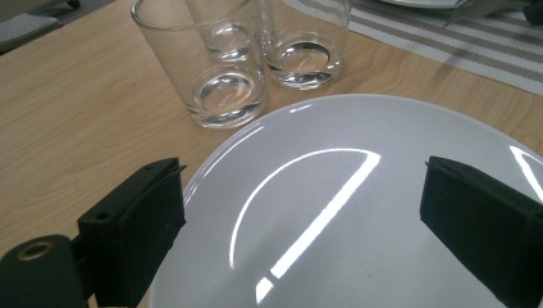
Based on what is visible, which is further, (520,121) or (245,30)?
(520,121)

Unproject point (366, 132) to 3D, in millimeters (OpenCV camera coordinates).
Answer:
(60, -13, 174)

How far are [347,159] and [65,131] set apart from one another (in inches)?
8.92

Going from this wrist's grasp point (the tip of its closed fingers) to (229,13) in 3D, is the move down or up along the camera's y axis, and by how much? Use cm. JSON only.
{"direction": "up", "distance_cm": 7.9}

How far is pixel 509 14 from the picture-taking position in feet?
0.826

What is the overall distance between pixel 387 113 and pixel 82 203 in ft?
0.682

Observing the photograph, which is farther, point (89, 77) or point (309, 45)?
point (89, 77)

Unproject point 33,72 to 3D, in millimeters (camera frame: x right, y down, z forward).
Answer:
(-249, -85, 289)

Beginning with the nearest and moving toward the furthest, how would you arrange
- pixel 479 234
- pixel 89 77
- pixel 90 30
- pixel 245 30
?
pixel 479 234 < pixel 245 30 < pixel 89 77 < pixel 90 30

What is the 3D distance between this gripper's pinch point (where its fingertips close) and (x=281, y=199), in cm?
5.1

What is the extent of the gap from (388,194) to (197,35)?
13.4 centimetres

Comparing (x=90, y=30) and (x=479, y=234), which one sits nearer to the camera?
(x=479, y=234)

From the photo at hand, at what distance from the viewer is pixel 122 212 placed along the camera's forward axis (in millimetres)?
63

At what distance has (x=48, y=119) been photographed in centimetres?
24.0

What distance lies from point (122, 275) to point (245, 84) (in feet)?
0.472

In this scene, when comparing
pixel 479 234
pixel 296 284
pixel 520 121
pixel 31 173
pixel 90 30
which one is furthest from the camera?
pixel 90 30

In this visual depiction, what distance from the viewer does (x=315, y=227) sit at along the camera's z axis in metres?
0.148

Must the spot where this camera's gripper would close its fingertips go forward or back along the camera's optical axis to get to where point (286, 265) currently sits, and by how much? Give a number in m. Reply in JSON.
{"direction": "forward", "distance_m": 0.026}

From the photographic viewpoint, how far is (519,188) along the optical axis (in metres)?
0.138

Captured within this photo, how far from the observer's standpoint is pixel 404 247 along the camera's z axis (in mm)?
138

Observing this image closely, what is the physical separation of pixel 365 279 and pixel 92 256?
116 mm

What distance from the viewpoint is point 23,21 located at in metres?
1.419

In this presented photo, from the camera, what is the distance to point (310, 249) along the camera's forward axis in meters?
0.142

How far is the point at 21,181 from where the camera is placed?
0.663 ft

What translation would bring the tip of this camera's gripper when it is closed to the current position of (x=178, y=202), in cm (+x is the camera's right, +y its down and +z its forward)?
(-4.0, 0.9, -2.4)

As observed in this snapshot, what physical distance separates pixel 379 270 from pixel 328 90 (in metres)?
0.138

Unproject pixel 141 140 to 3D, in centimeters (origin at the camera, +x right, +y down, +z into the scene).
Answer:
(-9.9, -1.0, 21.2)
